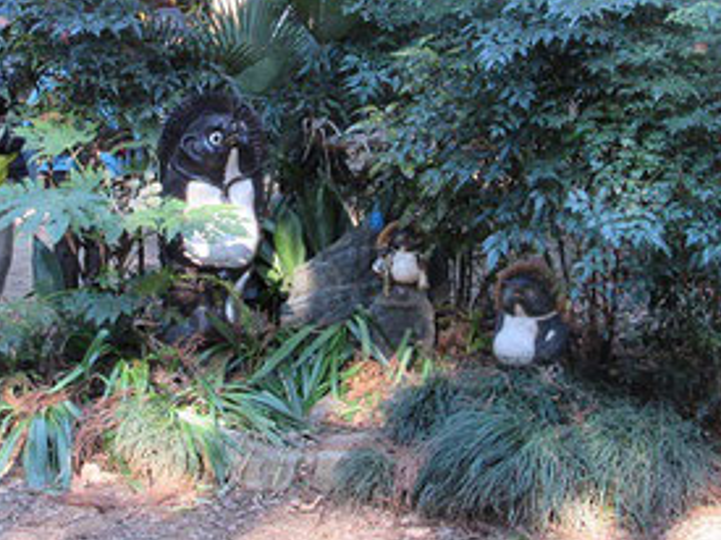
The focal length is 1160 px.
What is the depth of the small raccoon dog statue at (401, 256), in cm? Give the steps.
Opposite edges: (401, 220), (401, 289)
Actual size ≈ 32.9 cm
Apparent size = 289 − 220 = 69 px
Depth = focal length × actual size / apparent size = 1160 × 32.9 / 69 = 553.1 cm
